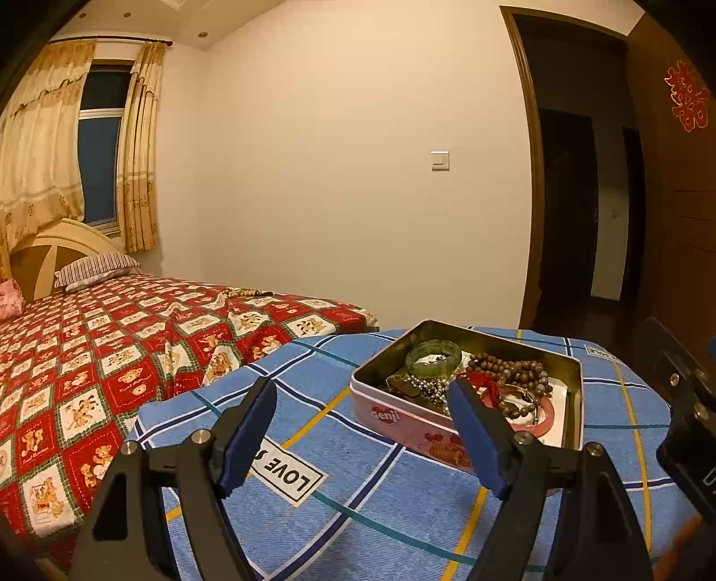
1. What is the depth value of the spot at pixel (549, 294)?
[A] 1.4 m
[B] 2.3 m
[B] 2.3 m
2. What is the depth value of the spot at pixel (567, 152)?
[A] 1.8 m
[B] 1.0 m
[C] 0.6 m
[A] 1.8 m
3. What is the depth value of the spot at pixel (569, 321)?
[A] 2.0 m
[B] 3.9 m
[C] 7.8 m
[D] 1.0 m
[A] 2.0 m
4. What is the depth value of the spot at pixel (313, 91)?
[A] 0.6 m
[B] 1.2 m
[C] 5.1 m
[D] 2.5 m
[B] 1.2 m
